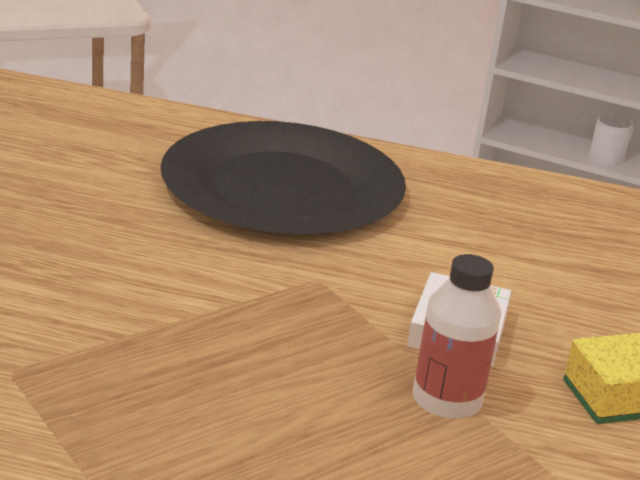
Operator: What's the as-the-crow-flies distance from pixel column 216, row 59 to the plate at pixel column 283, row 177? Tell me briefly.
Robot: Roughly 2.38 m in a straight line.
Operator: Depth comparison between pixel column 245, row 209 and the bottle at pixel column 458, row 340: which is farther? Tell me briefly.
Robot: It's pixel column 245, row 209.
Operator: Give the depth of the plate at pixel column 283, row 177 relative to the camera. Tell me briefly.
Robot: It's roughly 1.18 m from the lens.
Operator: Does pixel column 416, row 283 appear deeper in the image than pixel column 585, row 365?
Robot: yes
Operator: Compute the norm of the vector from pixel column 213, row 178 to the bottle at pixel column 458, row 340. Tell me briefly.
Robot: Estimated: 0.40 m.
